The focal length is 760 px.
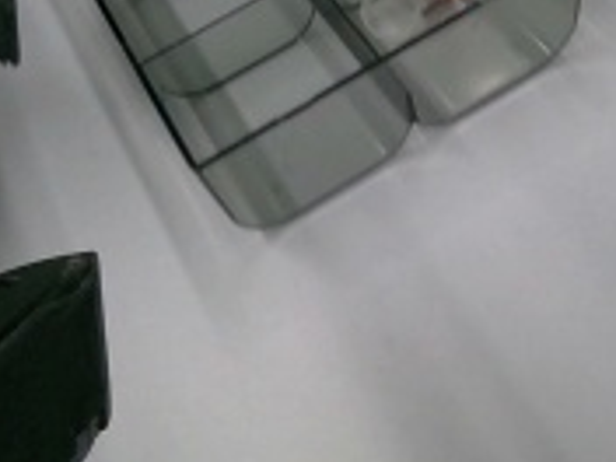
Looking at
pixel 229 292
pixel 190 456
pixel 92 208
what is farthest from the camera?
pixel 92 208

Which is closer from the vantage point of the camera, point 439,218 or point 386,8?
point 439,218

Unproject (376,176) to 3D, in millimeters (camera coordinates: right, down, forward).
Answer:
(22, -17, 234)

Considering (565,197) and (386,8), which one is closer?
(565,197)

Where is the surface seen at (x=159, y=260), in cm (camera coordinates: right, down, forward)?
(-4.5, 0.9, 24.0)

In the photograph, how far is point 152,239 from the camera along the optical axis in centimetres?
24.4

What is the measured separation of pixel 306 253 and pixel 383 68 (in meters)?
0.06

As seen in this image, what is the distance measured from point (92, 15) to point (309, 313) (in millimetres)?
156

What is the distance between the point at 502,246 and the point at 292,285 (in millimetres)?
62

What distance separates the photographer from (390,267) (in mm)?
219

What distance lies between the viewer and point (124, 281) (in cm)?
24.0

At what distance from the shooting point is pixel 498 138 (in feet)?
0.75

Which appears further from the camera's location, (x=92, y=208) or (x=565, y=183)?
(x=92, y=208)

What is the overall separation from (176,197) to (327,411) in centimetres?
8.8

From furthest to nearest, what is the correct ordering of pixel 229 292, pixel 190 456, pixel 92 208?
pixel 92 208 → pixel 229 292 → pixel 190 456

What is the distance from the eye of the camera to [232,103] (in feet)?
0.85

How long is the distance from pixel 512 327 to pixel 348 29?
0.389 feet

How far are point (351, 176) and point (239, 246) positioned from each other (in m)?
0.04

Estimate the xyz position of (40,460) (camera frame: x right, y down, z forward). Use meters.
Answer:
(-0.026, 0.022, 0.078)

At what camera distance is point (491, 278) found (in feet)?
0.69

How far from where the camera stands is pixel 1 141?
27.9cm

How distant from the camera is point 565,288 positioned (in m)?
0.20

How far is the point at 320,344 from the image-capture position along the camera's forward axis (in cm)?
21.3
